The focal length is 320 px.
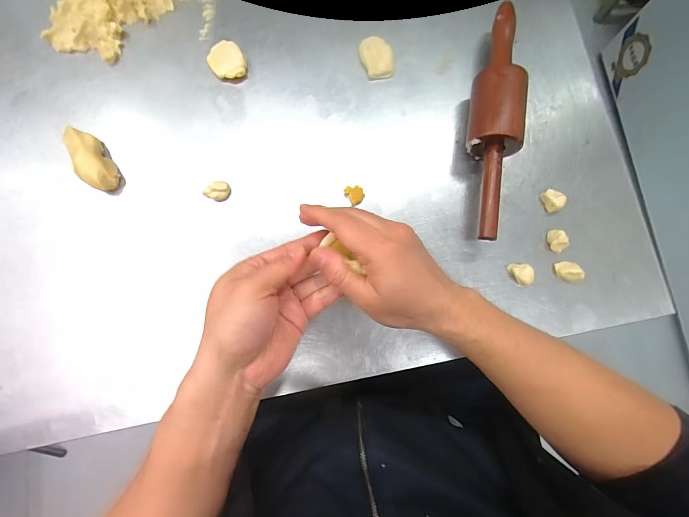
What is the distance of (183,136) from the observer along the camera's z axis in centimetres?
43.3

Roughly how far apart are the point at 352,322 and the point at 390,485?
0.537 feet

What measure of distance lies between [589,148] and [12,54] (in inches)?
31.03

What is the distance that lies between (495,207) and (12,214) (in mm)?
601

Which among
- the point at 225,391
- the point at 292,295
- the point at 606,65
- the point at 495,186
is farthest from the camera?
the point at 606,65

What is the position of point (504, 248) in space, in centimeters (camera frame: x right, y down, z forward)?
(19.9, -1.3, 40.2)

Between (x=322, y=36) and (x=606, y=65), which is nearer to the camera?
(x=322, y=36)

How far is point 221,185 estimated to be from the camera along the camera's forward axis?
403 mm

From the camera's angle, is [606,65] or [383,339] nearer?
[383,339]

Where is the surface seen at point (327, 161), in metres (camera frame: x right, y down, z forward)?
(-0.022, -0.127, 0.424)

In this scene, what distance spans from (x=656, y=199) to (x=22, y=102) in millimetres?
2136

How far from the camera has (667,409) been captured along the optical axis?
0.867 ft

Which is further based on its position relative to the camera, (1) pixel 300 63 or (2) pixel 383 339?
(1) pixel 300 63

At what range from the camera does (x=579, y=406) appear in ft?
0.86

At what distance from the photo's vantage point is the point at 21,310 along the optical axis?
39.9 cm

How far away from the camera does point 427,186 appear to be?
1.345 feet

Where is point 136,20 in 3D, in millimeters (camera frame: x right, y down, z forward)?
(-292, -333, 452)

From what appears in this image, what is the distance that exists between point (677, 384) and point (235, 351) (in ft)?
6.20

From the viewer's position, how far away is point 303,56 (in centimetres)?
43.9

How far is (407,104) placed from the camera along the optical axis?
429 millimetres

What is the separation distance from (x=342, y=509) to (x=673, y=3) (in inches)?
67.77

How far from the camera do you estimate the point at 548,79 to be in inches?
17.12

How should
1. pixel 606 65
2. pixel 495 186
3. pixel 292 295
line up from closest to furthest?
pixel 292 295, pixel 495 186, pixel 606 65
